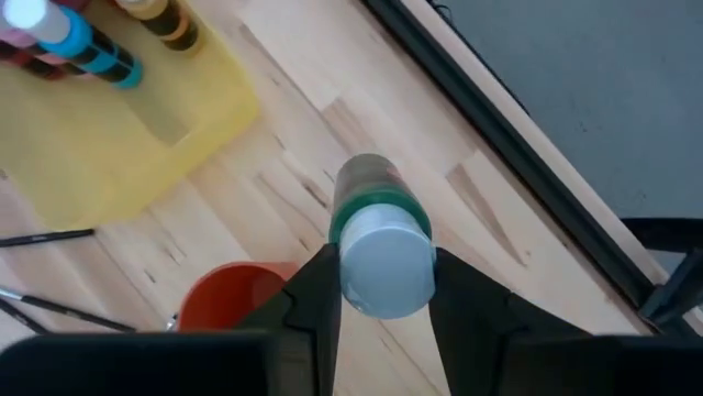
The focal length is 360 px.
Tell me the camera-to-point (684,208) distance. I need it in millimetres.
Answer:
1172mm
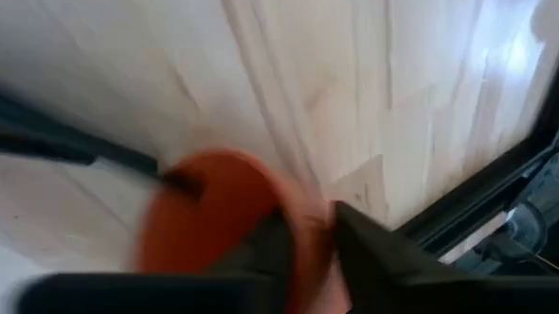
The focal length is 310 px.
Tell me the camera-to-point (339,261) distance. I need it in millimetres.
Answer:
98mm
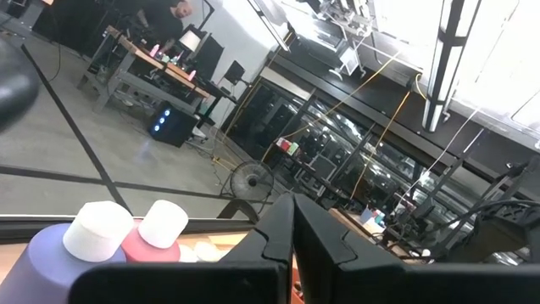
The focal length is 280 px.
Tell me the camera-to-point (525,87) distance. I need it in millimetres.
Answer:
2637mm
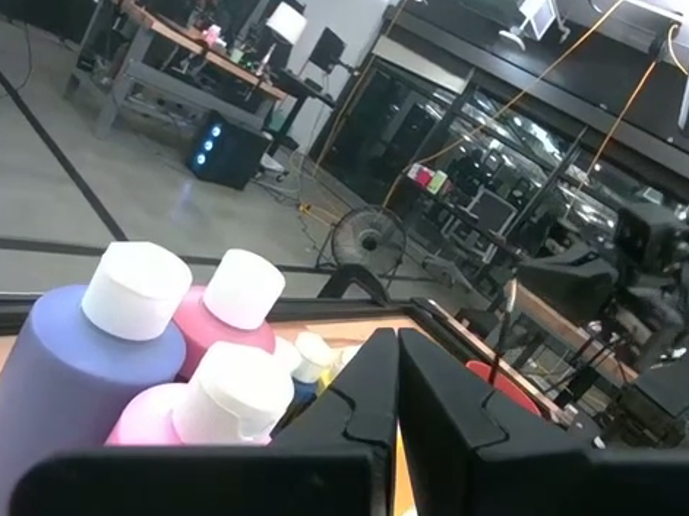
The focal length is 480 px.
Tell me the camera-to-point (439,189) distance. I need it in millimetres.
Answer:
4588mm
